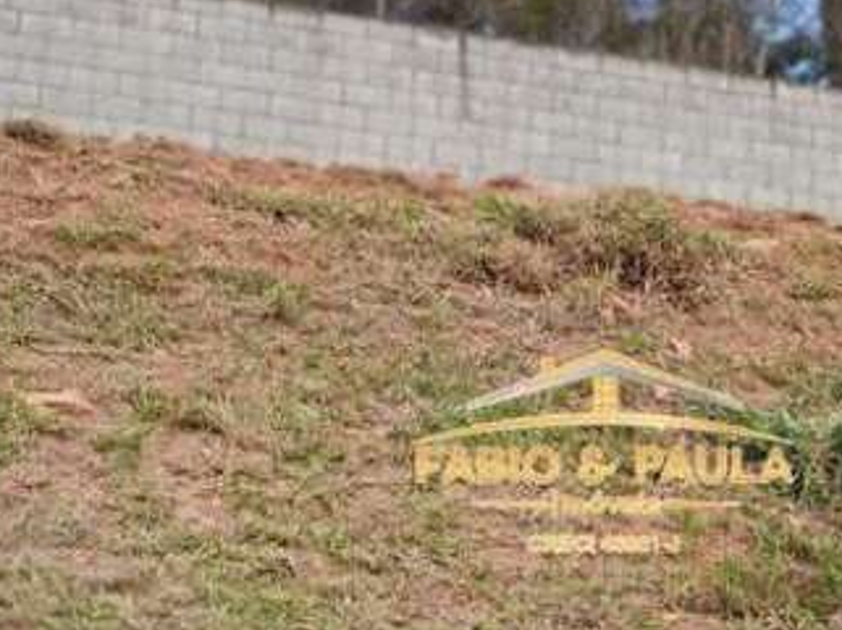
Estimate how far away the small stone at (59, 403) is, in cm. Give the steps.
Edges: (23, 396), (93, 405)
True size ≈ 19.9 cm
Size in the image = √((93 − 23)² + (405 − 396)²) = 71 px
Focal length ≈ 1620 px
Depth = focal length × true size / size in the image = 1620 × 19.9 / 71 = 454.1 cm
